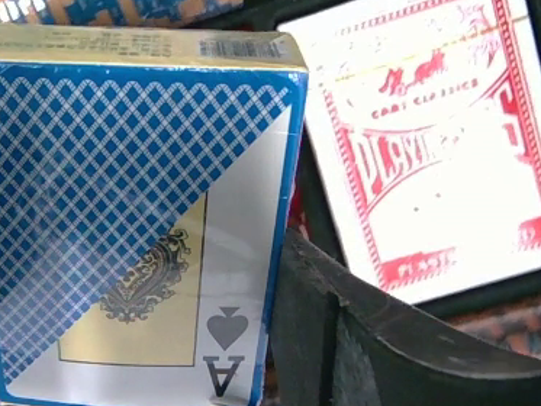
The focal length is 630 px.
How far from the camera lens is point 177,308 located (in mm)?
135

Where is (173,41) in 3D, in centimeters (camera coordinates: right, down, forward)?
(-1.8, -3.1, 11.6)

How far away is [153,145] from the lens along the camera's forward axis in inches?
4.48

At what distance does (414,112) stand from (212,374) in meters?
0.09

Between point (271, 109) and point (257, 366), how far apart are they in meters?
0.06

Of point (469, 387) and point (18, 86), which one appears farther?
point (18, 86)

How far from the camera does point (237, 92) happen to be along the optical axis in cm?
11.0

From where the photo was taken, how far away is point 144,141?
113 mm

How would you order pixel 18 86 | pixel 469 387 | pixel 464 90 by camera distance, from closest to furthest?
pixel 469 387, pixel 18 86, pixel 464 90

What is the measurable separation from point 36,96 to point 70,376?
7.1cm

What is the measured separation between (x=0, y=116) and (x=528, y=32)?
0.14 metres

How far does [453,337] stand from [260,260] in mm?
51

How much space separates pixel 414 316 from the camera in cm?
9.6

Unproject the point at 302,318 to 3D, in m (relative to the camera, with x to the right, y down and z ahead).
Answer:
(0.005, 0.020, 0.111)

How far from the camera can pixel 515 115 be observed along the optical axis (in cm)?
18.6

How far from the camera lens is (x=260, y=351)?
0.472ft

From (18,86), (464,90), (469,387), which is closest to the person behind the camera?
(469,387)

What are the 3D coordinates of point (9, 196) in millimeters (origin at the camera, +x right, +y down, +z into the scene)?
(-51, -1, 116)

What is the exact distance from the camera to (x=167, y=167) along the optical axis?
0.12 m

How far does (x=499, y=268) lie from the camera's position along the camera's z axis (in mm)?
197

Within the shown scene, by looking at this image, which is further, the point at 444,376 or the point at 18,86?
the point at 18,86

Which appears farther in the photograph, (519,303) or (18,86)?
(519,303)

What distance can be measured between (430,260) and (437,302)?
0.044ft
